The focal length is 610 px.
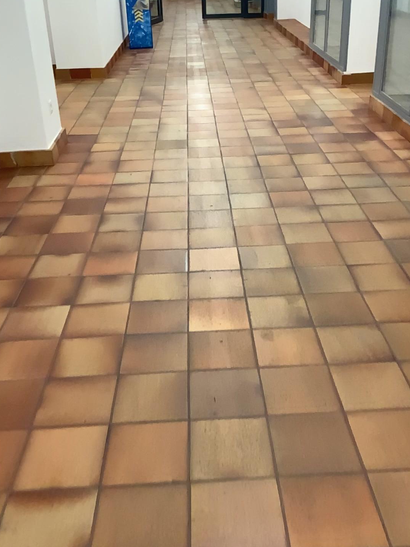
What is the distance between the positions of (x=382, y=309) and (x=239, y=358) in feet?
2.19

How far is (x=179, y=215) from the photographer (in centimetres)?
344

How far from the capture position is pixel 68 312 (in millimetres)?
2554

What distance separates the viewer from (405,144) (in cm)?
452

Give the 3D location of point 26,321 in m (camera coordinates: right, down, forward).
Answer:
(-0.73, 0.20, 2.51)

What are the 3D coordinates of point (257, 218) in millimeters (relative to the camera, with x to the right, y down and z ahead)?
(289, -306, 3365)

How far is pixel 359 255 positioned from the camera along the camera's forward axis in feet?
9.56

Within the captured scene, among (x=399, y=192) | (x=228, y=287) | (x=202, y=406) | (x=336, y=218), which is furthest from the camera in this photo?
(x=399, y=192)

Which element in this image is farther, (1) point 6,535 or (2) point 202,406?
(2) point 202,406

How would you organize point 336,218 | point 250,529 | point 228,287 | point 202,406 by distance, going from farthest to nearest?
point 336,218
point 228,287
point 202,406
point 250,529

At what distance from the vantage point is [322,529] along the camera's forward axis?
155 centimetres

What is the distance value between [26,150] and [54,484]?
10.3 feet

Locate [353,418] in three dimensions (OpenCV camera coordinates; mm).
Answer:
(470, 456, 1910)

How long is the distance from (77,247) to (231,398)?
4.71 ft

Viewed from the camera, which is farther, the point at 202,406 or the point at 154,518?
the point at 202,406

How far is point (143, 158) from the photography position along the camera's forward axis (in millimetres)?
4370

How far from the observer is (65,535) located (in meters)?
1.57

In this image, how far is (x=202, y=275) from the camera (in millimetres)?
2802

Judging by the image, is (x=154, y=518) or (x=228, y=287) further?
(x=228, y=287)

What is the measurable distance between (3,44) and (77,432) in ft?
9.81

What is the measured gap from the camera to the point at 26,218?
350 cm

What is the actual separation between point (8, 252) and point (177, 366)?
1.34 meters

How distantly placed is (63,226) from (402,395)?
6.86 feet
